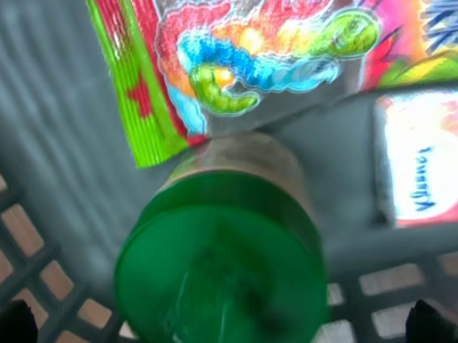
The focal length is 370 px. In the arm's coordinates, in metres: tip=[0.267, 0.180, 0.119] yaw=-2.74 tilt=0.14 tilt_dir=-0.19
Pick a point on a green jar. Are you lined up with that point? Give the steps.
Green jar: at (220, 272)
Spot straight below the gripper: (227, 288)
Offset right in the picture ≈ -0.002 m
Offset up in the picture ≈ 0.005 m
Picture right, in the arm's axes = (cos(yaw), sin(yaw)) = (cos(-2.74), sin(-2.74)) = (-0.920, -0.391)
Picture up, in the arm's axes = (-sin(yaw), cos(yaw)) = (0.391, -0.920)
Move = offset right * picture right + offset up * picture up = -0.002 * (-0.920, -0.391) + 0.005 * (0.391, -0.920) = (0.004, -0.004) m
Target = tip + move = (0.267, 0.180) + (0.004, -0.004) = (0.271, 0.176) m
Distance to move = sqrt(0.004^2 + (-0.004)^2) = 0.006 m
Lined up (within 0.02 m)? 0.006 < 0.02, so yes
